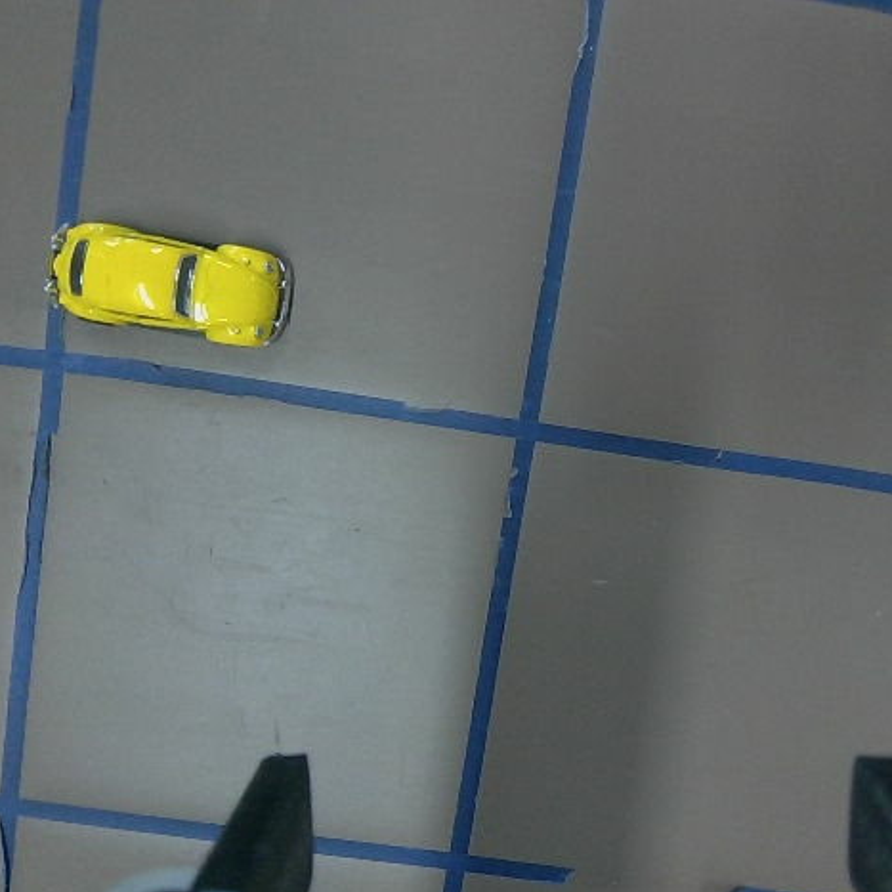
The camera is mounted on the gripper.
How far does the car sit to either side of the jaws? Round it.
left 20 centimeters
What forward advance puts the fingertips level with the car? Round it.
26 centimeters
